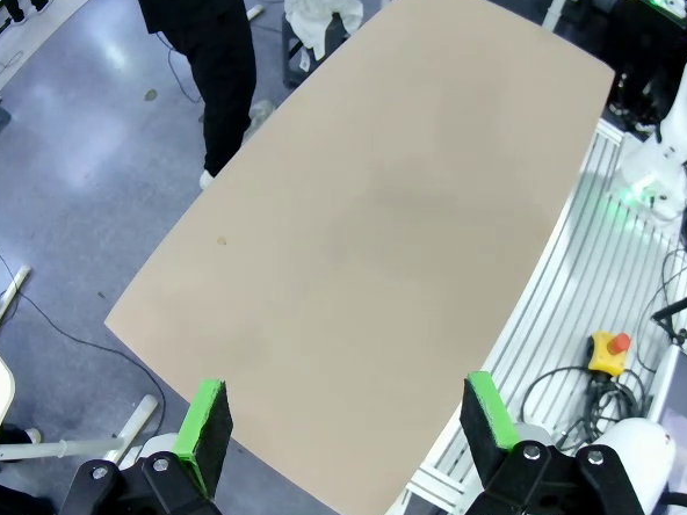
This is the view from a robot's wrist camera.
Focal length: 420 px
**Estimate how far point 396,329 lies from point 366,465 in the physical scene.**
Best guess: 22.6 cm.

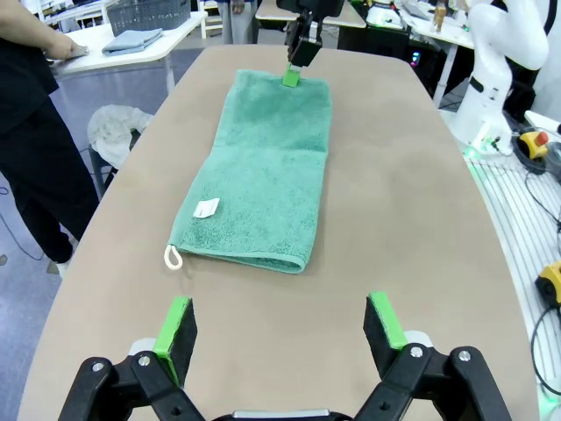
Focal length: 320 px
**Estimate how far point 120,53 lies from point 549,155 in the physical scene.**
Best guess: 144.9 cm.

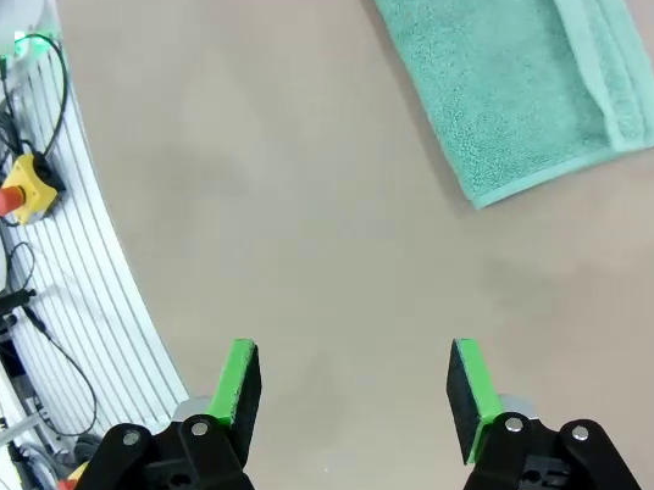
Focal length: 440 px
**Estimate how far point 98,49 lies from point 15,176 in the physical scene.**
Best guess: 29.2 cm.

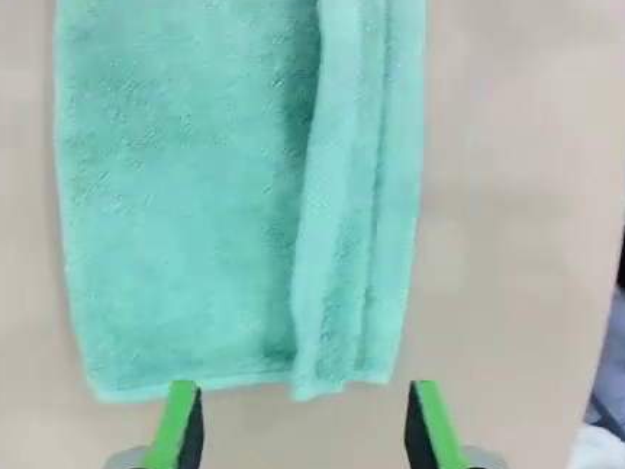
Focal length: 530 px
**Estimate how far point 283,375 lies from point 131,35 in the physical scene.**
Best guess: 18.2 cm.

